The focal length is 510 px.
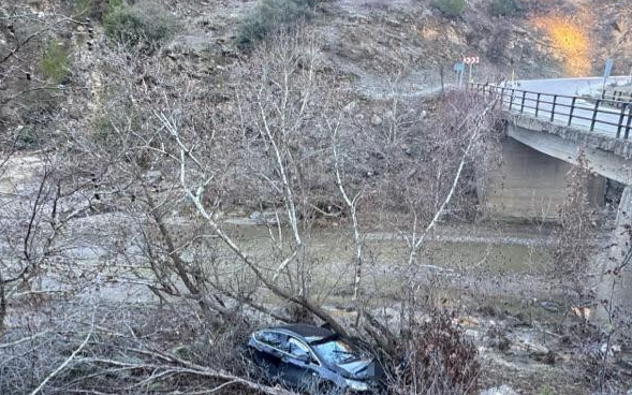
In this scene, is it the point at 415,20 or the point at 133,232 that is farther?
the point at 415,20

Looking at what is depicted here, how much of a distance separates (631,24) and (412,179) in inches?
1268

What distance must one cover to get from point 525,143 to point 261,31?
1652 cm

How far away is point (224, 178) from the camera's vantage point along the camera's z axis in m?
15.0

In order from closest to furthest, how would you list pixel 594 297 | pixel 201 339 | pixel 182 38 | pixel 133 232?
1. pixel 201 339
2. pixel 133 232
3. pixel 594 297
4. pixel 182 38

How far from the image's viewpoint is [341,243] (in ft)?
68.2

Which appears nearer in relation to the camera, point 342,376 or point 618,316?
point 342,376

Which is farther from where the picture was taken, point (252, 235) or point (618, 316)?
point (252, 235)

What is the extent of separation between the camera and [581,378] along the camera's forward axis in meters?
11.8

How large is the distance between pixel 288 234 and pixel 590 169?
1119cm

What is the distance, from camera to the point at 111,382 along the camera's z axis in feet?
27.1

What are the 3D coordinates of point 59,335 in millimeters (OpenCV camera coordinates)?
(-3820, 2054, 7376)

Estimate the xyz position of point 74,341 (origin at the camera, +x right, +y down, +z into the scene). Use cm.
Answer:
(-364, 218, 748)

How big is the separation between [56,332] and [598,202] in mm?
22718

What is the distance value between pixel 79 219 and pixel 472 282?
46.1ft

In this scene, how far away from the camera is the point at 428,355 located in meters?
8.25

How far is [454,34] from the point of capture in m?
37.0

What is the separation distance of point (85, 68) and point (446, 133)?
18.6 m

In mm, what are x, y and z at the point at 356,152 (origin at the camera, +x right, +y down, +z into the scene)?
(1956, -2144, 25019)

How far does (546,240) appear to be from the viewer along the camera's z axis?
21014mm

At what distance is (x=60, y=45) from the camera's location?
25704 millimetres

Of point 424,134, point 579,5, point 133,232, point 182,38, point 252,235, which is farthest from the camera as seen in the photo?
point 579,5

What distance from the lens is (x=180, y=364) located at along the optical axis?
849cm
